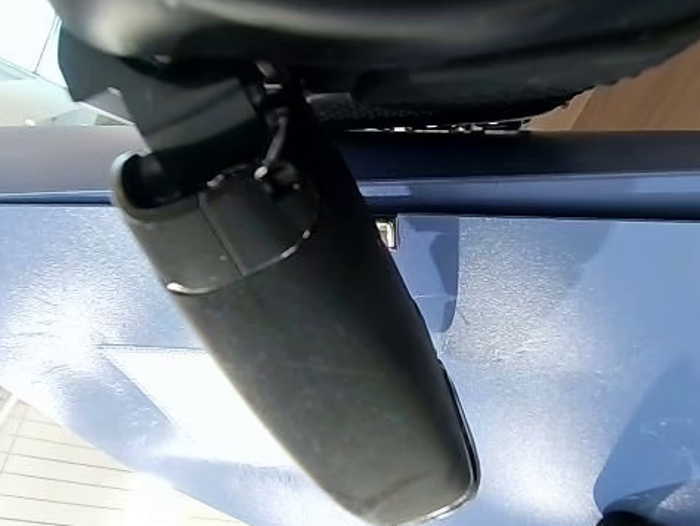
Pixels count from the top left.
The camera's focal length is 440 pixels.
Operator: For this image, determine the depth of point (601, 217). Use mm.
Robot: The scene depth at point (601, 217) is 103mm.
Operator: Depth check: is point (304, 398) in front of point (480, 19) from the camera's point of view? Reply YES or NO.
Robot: NO
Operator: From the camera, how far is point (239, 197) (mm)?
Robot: The camera is separated from point (239, 197) by 55mm.
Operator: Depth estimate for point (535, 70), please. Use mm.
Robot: The distance from the camera to point (535, 70) is 56mm.
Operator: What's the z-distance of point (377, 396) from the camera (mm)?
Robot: Relative to the camera, point (377, 396) sits at a depth of 70mm.
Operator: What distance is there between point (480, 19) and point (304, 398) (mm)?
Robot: From point (480, 19) to point (304, 398) it is 56mm.
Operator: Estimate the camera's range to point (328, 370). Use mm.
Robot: Point (328, 370) lies at roughly 67mm from the camera.
